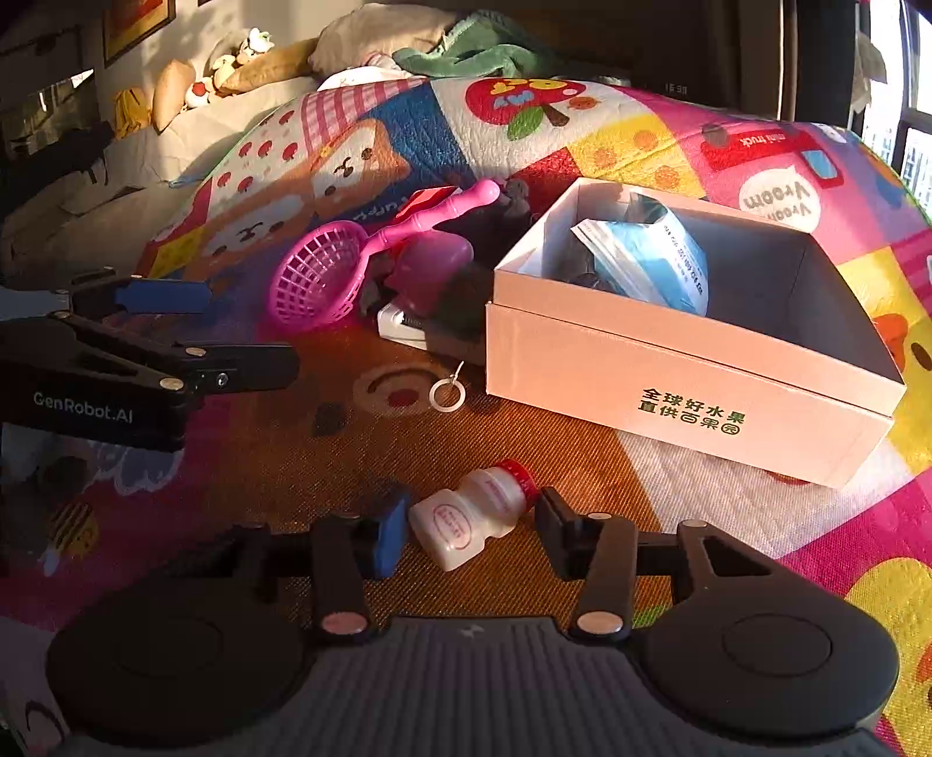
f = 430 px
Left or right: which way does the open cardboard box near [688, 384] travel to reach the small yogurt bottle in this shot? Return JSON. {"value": "left"}
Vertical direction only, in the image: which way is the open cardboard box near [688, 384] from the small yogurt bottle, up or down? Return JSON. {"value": "up"}
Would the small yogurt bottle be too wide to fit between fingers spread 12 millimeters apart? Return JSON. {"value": true}
